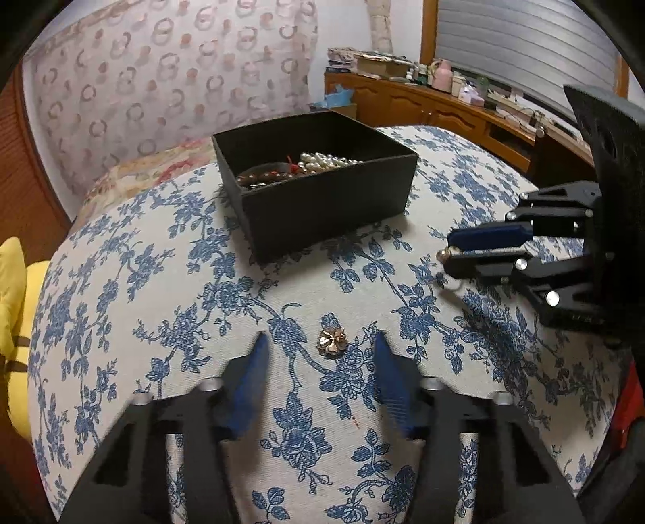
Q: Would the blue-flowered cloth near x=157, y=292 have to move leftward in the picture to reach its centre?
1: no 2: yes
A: 1
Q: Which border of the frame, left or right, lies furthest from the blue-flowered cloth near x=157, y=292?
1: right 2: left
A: 1
